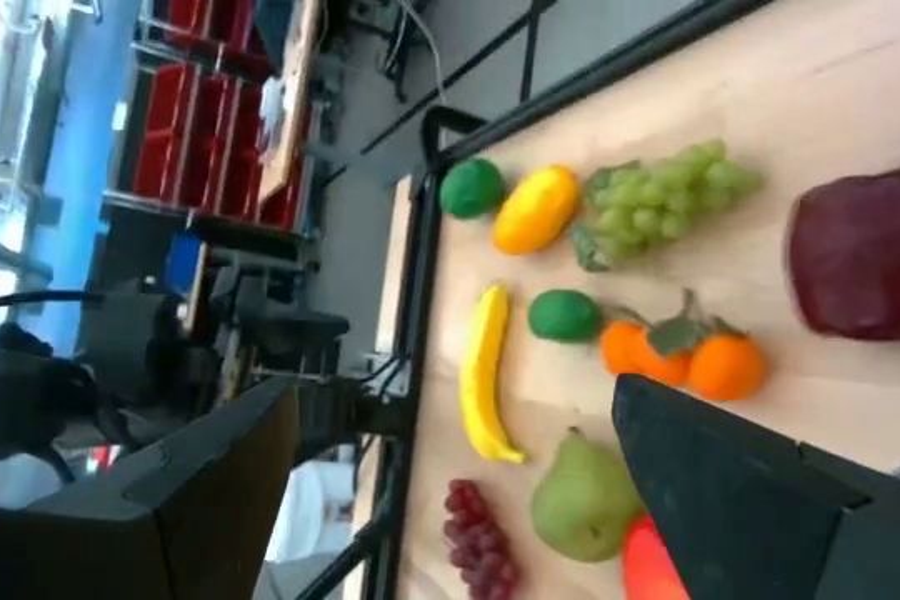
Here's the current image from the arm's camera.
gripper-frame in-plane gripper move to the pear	0.117m to the right, then 0.205m down
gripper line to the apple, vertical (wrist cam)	0.207m down
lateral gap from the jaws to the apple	0.137m to the right
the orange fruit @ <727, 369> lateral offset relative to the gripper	0.182m to the right
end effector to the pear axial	0.200m
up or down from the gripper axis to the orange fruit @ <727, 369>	down
